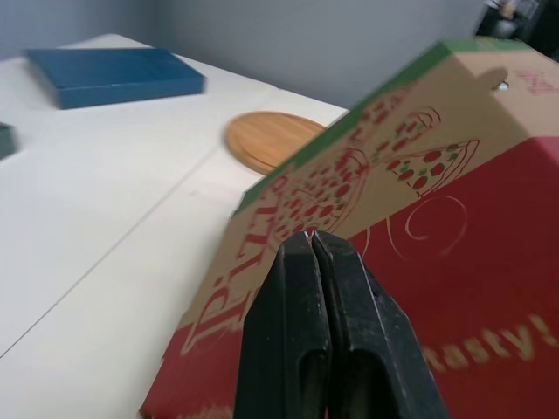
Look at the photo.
how far past the surface at (388, 149) is the surface at (209, 184), depth-wise
Tell me briefly.
247 mm farther.
what depth is the surface at (238, 212) at
Tell me briefly.
Roughly 306 mm.
Give me the direct distance from the surface at (151, 239) to the surface at (470, 240). Tell me briefly.
Around 292 mm.
Looking at this photo, what's the depth of the surface at (151, 239)? Tell me briefly.
It's about 331 mm away.
Need to know the nearer one: the surface at (244, 119) or the surface at (421, 124). Tell me briefly.
That's the surface at (421, 124).
Estimate depth: the surface at (470, 240). Tell me briefly.
The surface at (470, 240) sits about 104 mm away.
Find the distance between the surface at (244, 119) and the surface at (209, 184). Tell me briefly.
My estimate is 185 mm.
